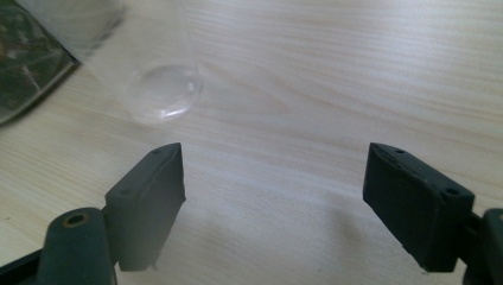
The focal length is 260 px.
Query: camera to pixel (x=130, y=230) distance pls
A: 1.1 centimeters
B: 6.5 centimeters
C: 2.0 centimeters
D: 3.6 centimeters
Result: B
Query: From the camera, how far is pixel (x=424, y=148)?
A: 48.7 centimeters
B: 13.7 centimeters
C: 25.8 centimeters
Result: B
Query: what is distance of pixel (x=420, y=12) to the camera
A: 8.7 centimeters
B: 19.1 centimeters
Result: B
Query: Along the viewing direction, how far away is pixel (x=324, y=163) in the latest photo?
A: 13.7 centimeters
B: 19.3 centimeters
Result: A
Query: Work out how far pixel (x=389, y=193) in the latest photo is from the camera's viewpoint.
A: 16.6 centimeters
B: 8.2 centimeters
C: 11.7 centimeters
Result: B
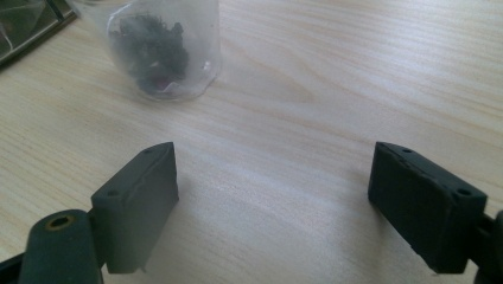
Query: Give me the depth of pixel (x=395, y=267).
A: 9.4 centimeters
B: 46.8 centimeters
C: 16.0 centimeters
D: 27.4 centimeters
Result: A
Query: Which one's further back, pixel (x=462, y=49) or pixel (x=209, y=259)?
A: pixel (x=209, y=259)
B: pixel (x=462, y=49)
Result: B
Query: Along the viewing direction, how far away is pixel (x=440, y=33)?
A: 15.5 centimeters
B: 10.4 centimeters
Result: A
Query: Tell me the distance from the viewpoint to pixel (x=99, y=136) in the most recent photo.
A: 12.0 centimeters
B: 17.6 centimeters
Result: A
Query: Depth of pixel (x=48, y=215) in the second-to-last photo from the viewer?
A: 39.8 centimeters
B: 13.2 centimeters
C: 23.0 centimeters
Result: B
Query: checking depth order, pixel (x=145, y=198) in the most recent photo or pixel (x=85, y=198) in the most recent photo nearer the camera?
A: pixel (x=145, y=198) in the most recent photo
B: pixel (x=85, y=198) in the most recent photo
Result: A
